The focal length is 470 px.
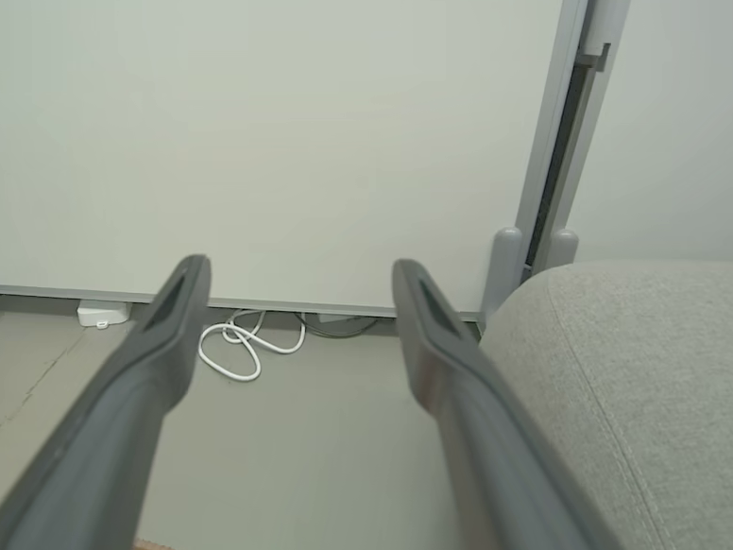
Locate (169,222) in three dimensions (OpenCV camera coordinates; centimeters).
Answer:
(-32.7, -8.6, 72.6)

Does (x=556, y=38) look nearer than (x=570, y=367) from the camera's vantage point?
No

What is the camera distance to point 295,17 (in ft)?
1.858

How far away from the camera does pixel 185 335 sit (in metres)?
0.083

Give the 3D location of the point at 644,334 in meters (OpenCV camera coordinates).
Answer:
(0.193, 0.041, 0.350)

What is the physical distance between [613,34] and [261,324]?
2.299ft

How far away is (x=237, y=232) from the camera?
73.6 centimetres

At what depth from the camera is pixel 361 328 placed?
0.880m

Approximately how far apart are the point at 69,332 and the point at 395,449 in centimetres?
63.7

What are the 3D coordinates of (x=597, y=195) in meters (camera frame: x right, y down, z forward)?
(0.328, -0.116, 0.703)

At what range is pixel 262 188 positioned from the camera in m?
0.693

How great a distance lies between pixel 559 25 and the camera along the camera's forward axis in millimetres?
580

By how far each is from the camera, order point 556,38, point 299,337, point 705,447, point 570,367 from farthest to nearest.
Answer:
point 299,337
point 556,38
point 570,367
point 705,447

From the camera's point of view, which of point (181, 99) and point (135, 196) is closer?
point (181, 99)

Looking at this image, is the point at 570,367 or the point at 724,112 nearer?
the point at 570,367

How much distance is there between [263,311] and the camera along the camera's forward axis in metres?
0.898

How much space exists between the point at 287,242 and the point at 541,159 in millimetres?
396

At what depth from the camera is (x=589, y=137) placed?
0.655 meters

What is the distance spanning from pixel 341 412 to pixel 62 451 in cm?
68.7

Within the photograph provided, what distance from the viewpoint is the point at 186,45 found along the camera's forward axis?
0.580 metres

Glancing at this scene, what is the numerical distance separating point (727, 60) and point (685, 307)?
430 millimetres

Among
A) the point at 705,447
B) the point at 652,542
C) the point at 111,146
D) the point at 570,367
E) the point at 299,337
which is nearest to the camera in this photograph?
the point at 652,542

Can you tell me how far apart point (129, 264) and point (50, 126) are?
258mm
